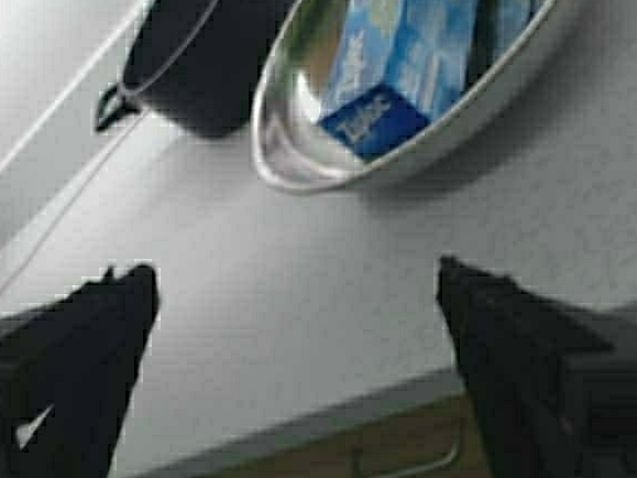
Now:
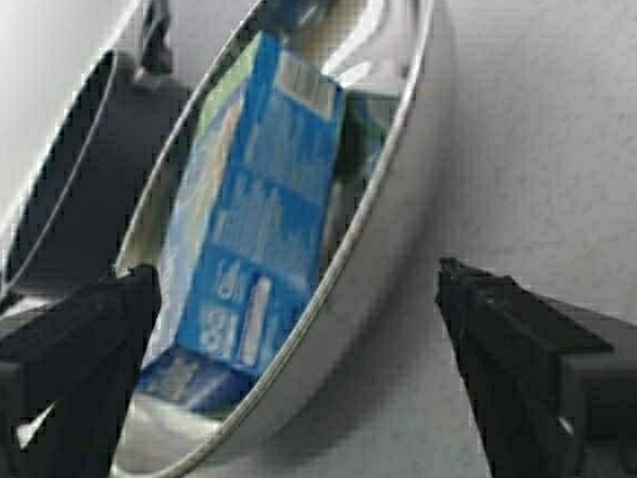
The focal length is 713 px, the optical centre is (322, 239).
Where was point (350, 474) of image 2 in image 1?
[541, 152]
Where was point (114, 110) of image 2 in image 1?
out of view
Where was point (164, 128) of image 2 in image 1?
out of view
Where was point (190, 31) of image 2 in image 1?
out of view
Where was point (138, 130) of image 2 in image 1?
out of view
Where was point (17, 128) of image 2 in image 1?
out of view
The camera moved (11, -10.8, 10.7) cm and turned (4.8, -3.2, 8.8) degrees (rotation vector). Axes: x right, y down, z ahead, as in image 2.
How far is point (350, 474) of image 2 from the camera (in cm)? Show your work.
Match in image 1: (541, 152)
Lens distortion: small
With the camera's turn undone = (541, 152) rotated by (-4.8, 3.2, -8.8) degrees = (572, 175)
Disparity in y = 175 - 474 = -299 px
Pixels from centre = 175 - 239 = -64 px
Depth = (focal length * move down - pixels from centre * move ahead) / disparity = (713 * (-10.8) - (-64) * 10.7) / (-299) = (-7700.4 - (-684.8)) / (-299) = -7015.6 / (-299) = 23.5 cm
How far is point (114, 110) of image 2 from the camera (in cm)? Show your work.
Match in image 1: out of view, so can't triangulate
Depth ≈ 49.6 cm
